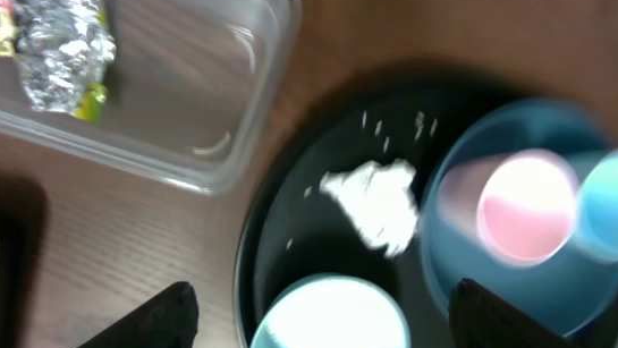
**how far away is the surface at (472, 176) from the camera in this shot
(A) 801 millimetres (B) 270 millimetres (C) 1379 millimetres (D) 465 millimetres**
B

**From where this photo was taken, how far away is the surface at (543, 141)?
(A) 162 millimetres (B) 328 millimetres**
B

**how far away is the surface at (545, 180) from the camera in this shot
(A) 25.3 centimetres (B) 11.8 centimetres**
A

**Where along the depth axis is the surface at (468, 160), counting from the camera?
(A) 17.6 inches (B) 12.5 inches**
B

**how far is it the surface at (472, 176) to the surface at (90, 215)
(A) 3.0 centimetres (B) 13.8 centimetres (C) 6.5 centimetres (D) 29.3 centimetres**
D

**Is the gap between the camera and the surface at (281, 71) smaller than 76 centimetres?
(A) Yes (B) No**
A

